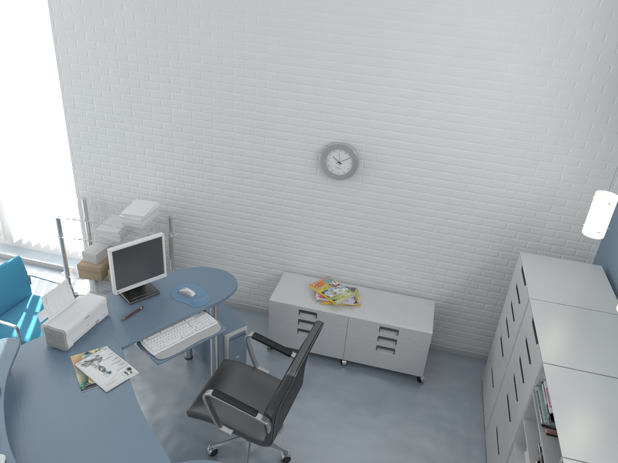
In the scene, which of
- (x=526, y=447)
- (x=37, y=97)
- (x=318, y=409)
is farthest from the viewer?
(x=37, y=97)

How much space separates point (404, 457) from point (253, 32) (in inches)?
118

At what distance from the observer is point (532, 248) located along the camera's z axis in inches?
152

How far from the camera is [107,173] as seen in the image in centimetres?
447

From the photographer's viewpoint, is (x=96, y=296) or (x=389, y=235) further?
(x=389, y=235)

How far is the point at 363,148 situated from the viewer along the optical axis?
3.84m

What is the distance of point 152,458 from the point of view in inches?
96.5

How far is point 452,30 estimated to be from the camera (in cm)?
335

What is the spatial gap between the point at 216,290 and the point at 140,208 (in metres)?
1.07

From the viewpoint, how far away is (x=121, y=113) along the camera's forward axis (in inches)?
165

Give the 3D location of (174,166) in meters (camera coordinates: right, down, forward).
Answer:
(-1.08, -0.52, 4.28)

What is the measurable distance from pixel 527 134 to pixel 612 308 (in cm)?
121

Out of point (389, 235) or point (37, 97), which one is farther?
point (37, 97)

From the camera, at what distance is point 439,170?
378cm

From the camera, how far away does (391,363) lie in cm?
406

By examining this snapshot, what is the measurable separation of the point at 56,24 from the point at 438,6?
9.08 ft

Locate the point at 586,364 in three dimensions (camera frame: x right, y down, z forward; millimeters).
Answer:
(1377, 659, 2651)

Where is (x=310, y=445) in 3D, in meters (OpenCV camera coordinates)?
(0.01, 1.40, 3.50)

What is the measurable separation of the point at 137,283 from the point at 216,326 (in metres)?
0.59

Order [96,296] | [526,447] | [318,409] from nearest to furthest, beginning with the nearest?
[526,447]
[96,296]
[318,409]

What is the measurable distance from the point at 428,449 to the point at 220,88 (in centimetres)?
289

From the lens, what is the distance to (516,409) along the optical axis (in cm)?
297

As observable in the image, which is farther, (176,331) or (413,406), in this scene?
(413,406)
